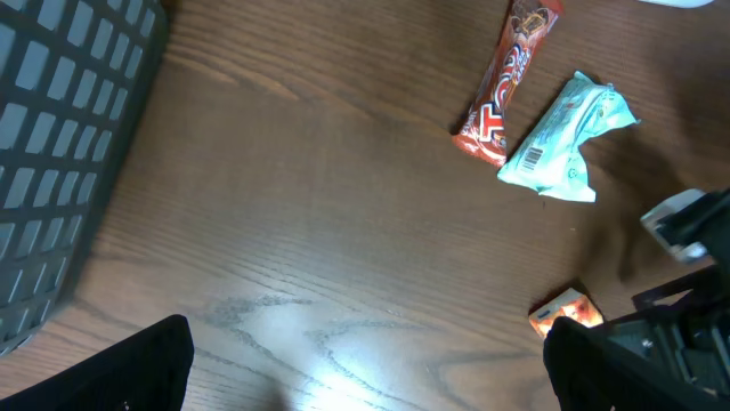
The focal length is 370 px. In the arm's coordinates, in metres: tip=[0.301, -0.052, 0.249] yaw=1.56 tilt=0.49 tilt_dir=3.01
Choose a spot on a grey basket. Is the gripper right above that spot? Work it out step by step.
Grey basket: pixel (82, 46)
Where the gripper would land: (350, 248)
Gap right in the image: about -0.177 m
Gap up in the image: about 0.140 m
Image right, in the arm's axes = (cos(yaw), sin(yaw)) = (cos(1.56), sin(1.56)) = (0.011, 1.000)
Image up, in the arm's axes = (-sin(yaw), cos(yaw)) = (-1.000, 0.011)
Move = gap right * image right + gap up * image up = -0.177 * (0.011, 1.000) + 0.140 * (-1.000, 0.011) = (-0.142, -0.175) m
New position = tip + move = (0.301, -0.052) + (-0.142, -0.175) = (0.159, -0.227) m
Length of the move = sqrt((-0.142)^2 + (-0.175)^2) = 0.225 m
Lined up (within 0.02 m)? 0.225 >= 0.02, so no
